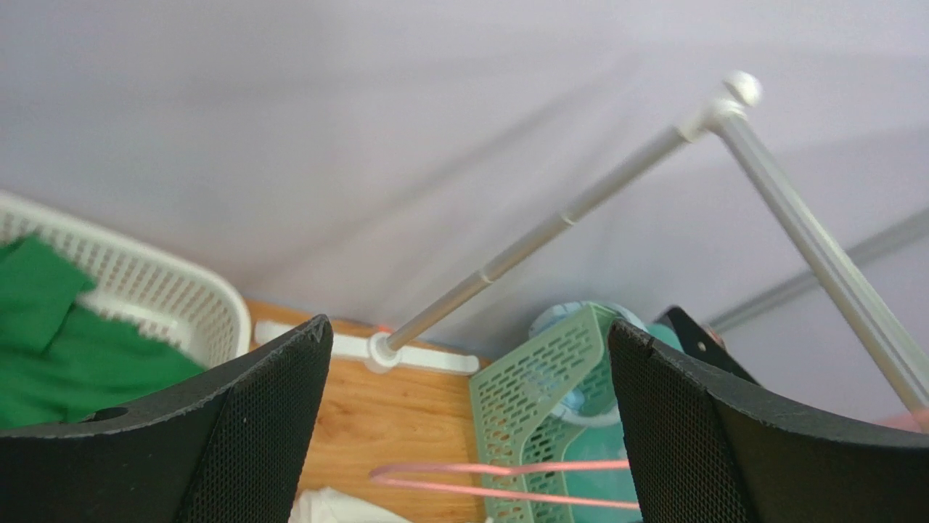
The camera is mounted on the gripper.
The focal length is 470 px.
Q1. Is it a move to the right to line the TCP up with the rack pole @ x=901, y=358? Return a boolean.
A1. True

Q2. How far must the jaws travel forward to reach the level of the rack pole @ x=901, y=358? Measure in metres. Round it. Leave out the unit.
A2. 0.05

